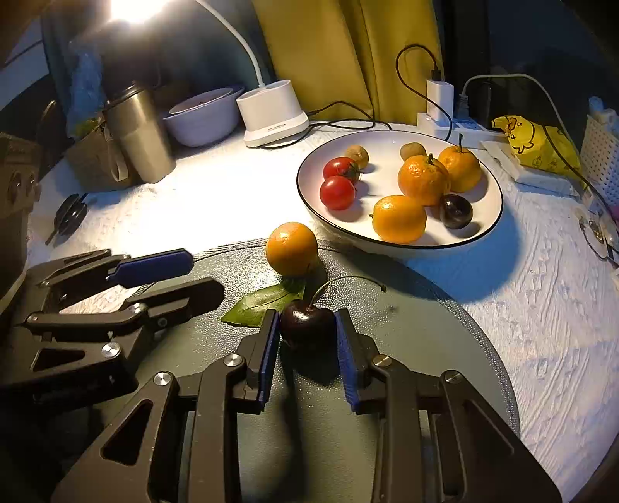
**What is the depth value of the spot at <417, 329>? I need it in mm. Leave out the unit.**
119

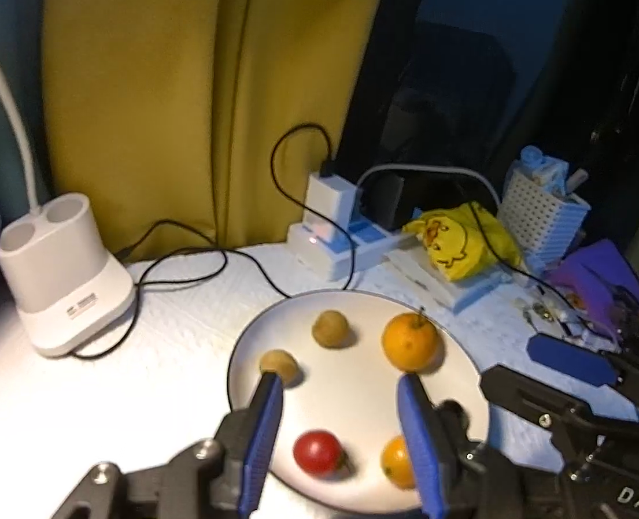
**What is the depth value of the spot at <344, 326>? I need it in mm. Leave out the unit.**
258

